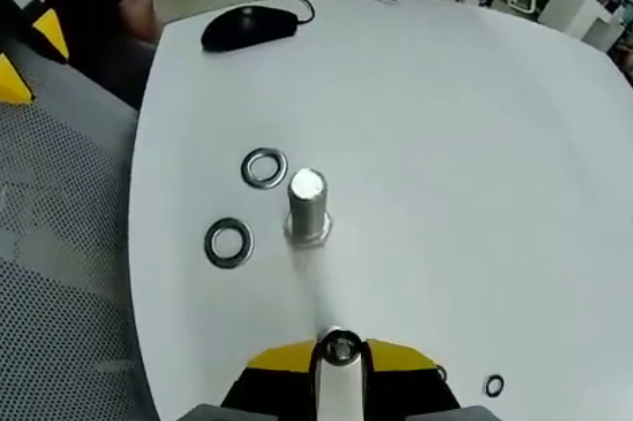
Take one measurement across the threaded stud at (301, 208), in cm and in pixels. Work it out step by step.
True span ≈ 2.0 cm
Edges: (288, 208), (326, 208)
Span in the image = 326 − 288 = 38 px
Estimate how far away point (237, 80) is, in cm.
24.8
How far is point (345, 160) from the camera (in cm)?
22.0
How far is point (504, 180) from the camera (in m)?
0.225
